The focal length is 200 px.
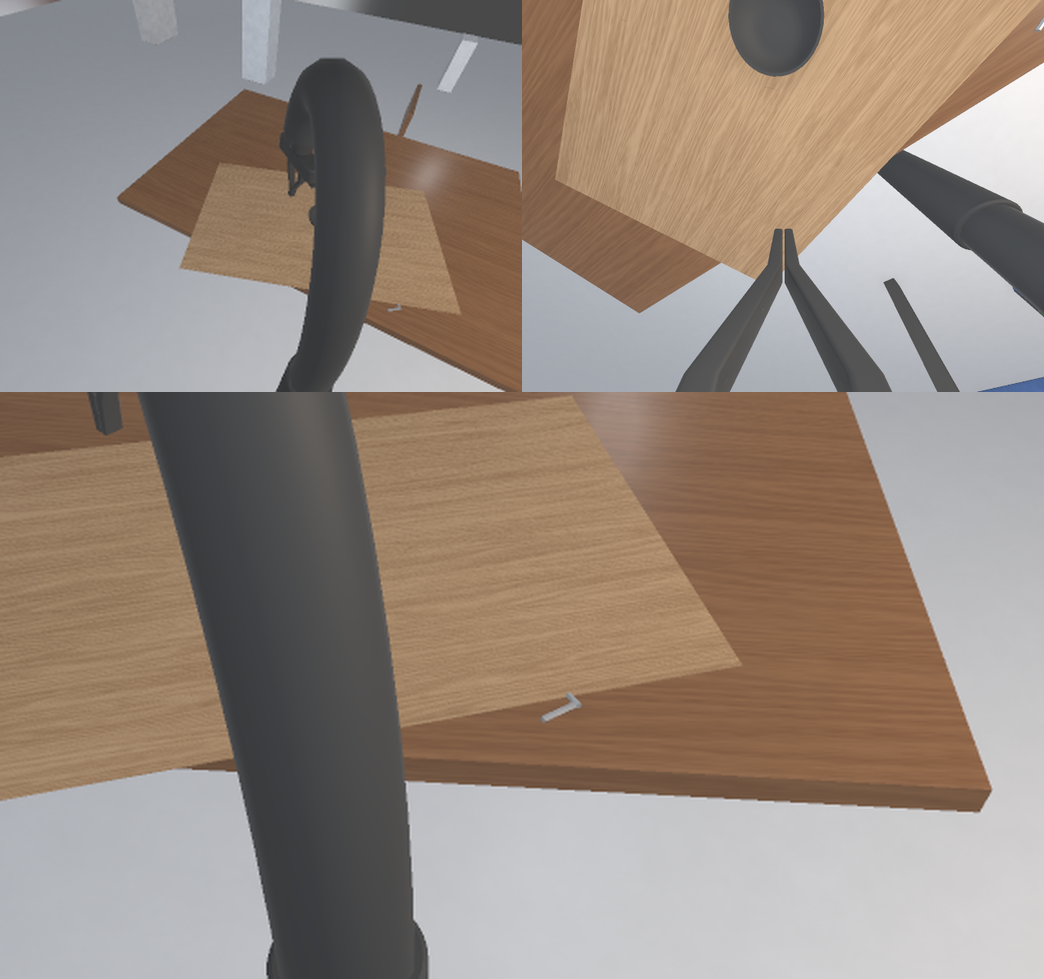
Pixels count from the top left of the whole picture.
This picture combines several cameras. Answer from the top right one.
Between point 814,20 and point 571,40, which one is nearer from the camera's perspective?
point 814,20

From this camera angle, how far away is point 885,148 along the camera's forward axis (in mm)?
266

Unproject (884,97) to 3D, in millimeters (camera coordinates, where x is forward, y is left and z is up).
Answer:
(240, -122, 118)

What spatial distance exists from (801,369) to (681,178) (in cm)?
220.0

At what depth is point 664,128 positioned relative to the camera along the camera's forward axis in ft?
0.876

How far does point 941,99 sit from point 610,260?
58.8 cm

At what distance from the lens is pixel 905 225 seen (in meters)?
1.086

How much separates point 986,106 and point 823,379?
2.351 meters

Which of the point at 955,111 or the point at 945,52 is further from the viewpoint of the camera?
the point at 955,111

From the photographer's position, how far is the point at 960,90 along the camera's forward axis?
9.24 inches

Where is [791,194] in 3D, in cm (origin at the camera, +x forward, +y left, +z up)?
(30.2, -1.3, 0.2)

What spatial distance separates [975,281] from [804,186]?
159.8 cm

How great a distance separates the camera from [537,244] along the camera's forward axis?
37.0cm

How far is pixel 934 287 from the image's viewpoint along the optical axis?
1.281 metres

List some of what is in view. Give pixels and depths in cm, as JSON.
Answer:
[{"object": "bowl", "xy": [775, 33], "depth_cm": 21.4}]

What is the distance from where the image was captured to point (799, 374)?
183.3 cm

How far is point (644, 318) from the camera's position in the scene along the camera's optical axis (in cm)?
155.8

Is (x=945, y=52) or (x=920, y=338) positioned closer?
(x=945, y=52)
